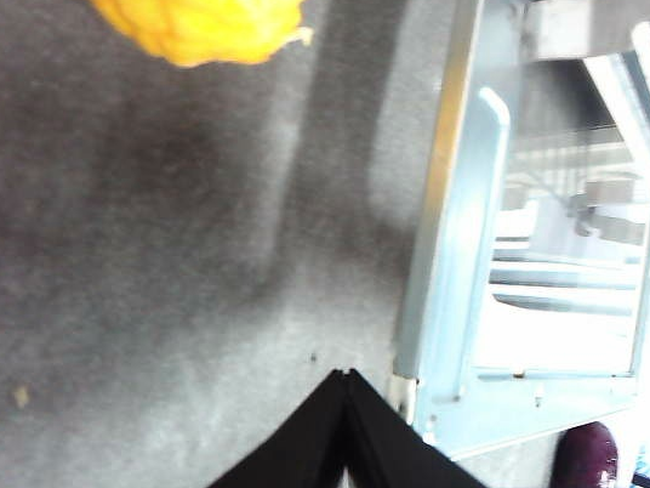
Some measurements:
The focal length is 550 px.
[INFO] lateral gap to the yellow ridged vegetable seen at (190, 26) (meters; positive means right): -0.03
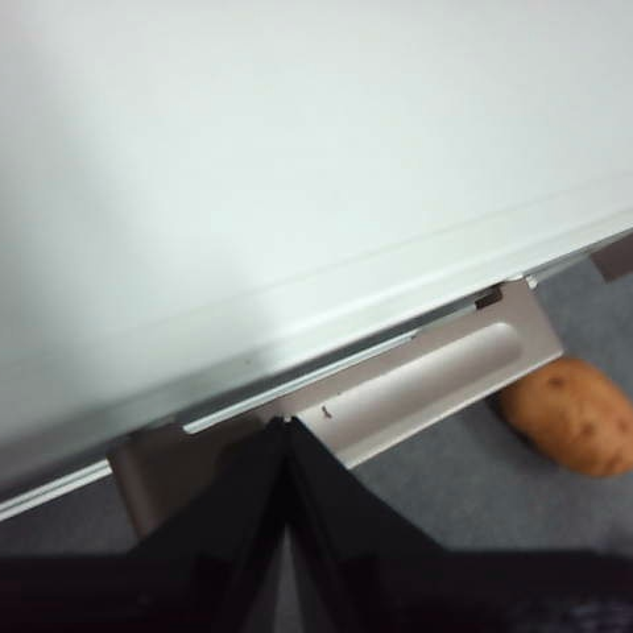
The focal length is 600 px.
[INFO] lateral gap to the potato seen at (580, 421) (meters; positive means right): +0.18
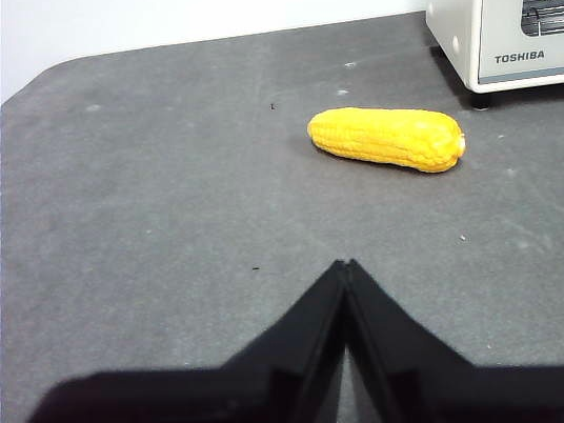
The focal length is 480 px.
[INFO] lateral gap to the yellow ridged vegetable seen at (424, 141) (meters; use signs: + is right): +0.06
